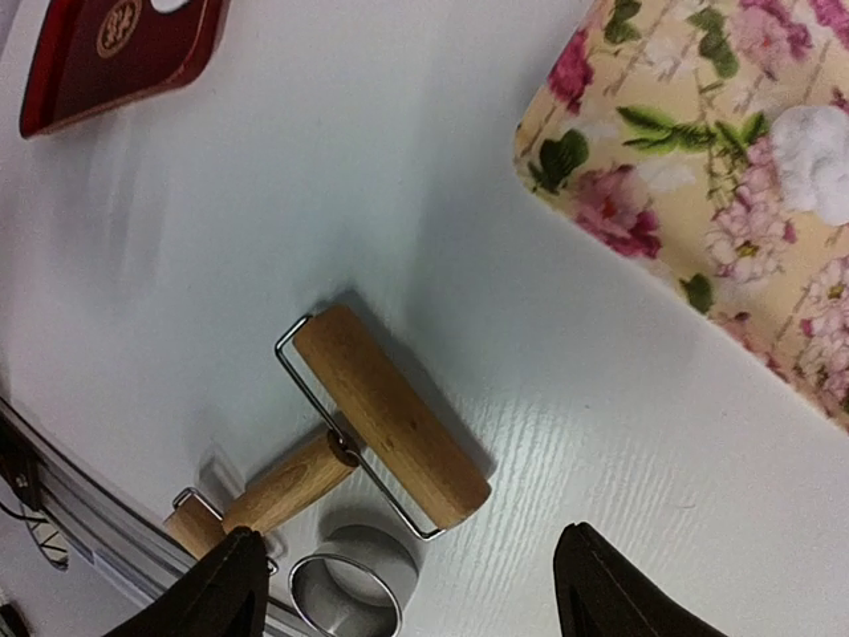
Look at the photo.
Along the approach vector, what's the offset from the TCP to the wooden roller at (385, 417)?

around 83 mm

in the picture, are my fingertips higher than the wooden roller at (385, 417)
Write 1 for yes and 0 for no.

0

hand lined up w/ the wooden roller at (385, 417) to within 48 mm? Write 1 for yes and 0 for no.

1

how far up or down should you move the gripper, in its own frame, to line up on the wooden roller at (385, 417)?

28 mm down

